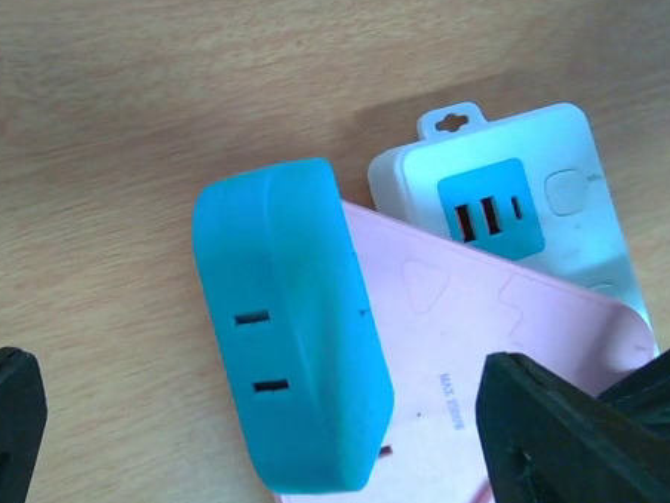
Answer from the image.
<question>If the camera may only move in a straight line, which of the white charger or the plug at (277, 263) is the longer trip to bump?</question>
<answer>the white charger</answer>
<question>If the white charger had been mistakenly moved to exactly where the plug is, which way would it need to go back in the image, right or left?</question>
<answer>right</answer>
<question>If the camera focused exactly on the white charger, would the plug be blurred because it lies behind the focus or in front of the focus?</question>
<answer>in front of the focus</answer>
<question>Is it false that the white charger sits right of the photo's centre?</question>
<answer>no</answer>
